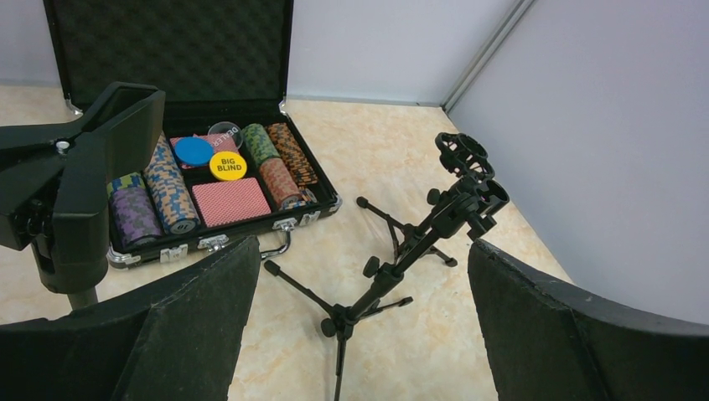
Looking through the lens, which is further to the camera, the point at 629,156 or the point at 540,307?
the point at 629,156

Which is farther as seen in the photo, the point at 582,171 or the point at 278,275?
the point at 582,171

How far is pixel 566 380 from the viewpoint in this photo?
7.6 centimetres

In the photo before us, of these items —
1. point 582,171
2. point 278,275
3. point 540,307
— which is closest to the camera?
point 540,307

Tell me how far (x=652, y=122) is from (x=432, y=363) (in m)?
0.599

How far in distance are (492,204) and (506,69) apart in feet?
2.333

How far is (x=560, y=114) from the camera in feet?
2.560

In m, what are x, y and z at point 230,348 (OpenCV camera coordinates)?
(-0.041, 0.049, 0.120)

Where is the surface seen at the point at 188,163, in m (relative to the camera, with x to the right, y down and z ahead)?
(-0.225, -0.050, 0.492)

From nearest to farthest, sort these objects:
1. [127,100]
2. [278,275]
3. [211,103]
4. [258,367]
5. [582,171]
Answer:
[127,100], [258,367], [278,275], [211,103], [582,171]

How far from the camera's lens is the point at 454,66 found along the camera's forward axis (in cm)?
90.3

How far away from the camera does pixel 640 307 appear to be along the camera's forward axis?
27.55 inches

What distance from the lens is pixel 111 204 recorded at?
0.398 m

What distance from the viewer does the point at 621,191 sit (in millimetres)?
703

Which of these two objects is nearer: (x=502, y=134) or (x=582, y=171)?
(x=582, y=171)

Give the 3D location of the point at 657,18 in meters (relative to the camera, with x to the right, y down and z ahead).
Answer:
(0.539, -0.323, 0.629)

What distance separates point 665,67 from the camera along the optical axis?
0.628m

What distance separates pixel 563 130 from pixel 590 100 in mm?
76

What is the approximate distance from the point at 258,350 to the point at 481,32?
821 millimetres

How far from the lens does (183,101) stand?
0.532 metres

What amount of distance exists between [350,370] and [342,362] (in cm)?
3.0

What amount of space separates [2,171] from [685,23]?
878 millimetres

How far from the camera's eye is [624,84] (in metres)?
0.678
